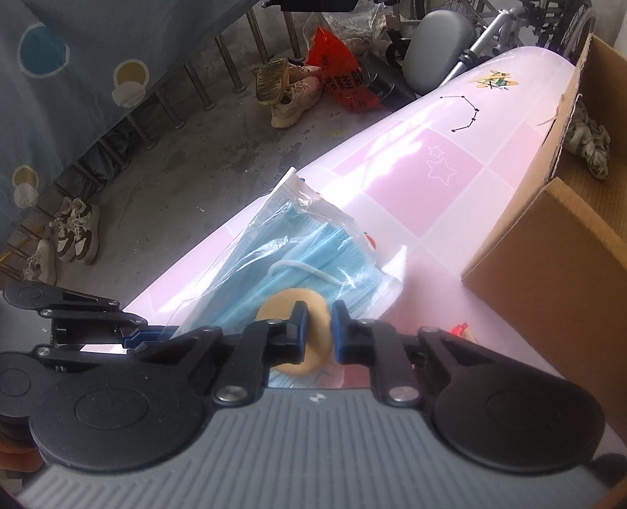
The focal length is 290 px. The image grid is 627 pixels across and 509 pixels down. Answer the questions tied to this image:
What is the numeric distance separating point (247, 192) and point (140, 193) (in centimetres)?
47.3

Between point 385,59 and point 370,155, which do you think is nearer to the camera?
point 370,155

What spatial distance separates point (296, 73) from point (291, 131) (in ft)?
0.807

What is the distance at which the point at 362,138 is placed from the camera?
284mm

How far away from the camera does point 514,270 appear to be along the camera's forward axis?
0.130 metres

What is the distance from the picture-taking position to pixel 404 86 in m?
0.557

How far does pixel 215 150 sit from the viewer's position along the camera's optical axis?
98.0 cm

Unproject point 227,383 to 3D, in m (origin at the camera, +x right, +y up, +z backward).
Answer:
(-0.021, -0.034, -0.060)

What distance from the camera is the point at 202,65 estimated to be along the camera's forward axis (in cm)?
99.7

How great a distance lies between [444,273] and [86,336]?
9.56 inches

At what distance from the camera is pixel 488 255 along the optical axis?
0.142m

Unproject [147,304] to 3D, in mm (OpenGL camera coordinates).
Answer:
(-159, -61, -236)

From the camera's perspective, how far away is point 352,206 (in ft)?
0.749

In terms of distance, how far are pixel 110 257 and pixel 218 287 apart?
998 mm

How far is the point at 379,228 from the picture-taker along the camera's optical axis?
21.7 cm

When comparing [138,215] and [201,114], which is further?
[201,114]

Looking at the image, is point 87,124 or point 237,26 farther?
point 237,26

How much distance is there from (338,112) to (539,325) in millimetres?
963

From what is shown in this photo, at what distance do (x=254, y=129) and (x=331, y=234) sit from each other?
3.078 ft

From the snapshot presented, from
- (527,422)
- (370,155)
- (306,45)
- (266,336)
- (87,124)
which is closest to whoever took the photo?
(527,422)

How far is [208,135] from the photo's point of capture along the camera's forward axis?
1021 mm

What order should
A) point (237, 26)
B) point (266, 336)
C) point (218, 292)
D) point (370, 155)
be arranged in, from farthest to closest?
point (237, 26)
point (370, 155)
point (218, 292)
point (266, 336)

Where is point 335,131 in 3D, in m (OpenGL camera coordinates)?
(0.058, 0.353, -0.925)
